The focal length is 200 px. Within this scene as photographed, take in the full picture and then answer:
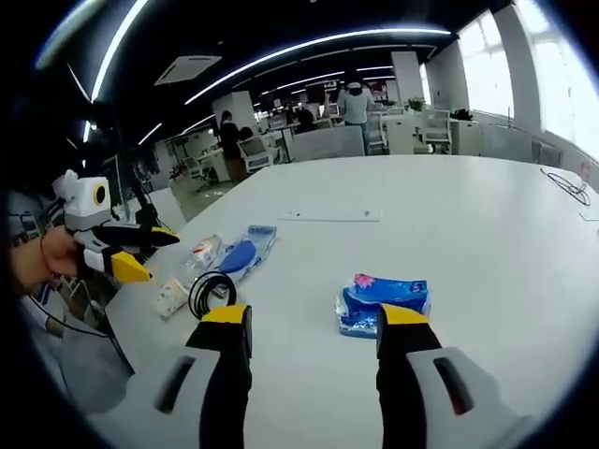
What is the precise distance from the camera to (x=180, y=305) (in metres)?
0.33

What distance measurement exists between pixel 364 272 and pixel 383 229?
137mm

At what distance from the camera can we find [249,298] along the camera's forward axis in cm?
33.9

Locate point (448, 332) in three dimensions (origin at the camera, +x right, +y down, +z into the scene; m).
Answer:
(0.198, 0.163, 0.192)

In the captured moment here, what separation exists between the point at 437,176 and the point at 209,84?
5.16 m

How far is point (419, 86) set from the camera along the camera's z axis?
399.1 cm

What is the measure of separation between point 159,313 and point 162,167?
5553 millimetres

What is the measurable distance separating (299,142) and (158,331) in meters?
1.20

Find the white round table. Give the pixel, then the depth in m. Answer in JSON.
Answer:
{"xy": [449, 215], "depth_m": 0.410}

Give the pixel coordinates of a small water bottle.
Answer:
[200, 253]

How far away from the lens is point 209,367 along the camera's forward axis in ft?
0.15

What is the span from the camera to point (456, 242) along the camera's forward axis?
1.084 feet

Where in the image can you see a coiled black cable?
(208, 289)

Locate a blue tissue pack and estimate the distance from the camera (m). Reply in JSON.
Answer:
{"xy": [382, 297], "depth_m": 0.277}

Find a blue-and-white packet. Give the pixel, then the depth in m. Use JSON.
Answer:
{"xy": [240, 253], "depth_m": 0.453}

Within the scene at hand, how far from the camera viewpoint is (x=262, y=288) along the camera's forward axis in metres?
0.36

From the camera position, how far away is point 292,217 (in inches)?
22.62

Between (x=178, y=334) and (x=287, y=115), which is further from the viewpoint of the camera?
(x=287, y=115)

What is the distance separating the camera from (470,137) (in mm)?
2082

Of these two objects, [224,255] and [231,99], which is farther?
[231,99]

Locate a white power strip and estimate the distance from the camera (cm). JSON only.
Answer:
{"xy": [329, 215], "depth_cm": 53.7}

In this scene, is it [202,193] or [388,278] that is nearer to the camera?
[388,278]

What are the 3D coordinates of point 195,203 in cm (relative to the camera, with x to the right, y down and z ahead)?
(-228.6, -28.7, 348.1)
